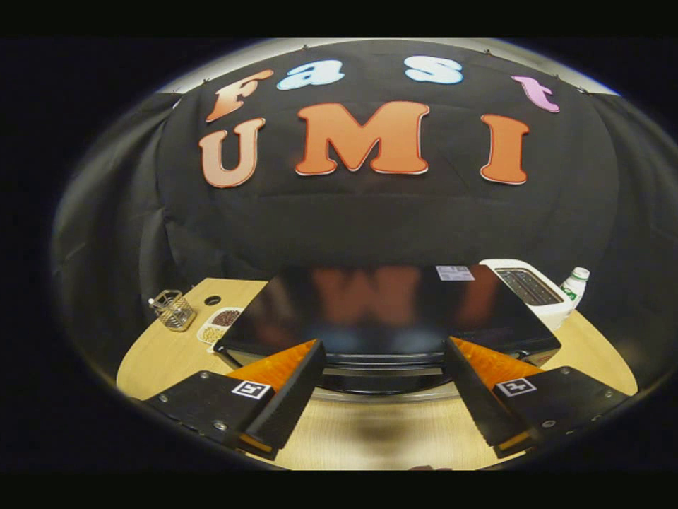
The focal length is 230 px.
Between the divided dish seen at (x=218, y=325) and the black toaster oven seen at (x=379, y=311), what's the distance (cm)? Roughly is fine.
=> Approx. 42 cm.
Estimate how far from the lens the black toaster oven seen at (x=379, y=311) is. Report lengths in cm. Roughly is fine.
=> Approx. 23 cm.
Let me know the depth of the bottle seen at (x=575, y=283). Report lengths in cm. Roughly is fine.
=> Approx. 27 cm.
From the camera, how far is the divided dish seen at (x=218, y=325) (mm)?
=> Approx. 466 mm.
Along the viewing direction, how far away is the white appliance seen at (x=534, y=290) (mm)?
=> Approx. 291 mm.
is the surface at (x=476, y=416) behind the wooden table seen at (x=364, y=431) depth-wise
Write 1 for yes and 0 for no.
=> 0
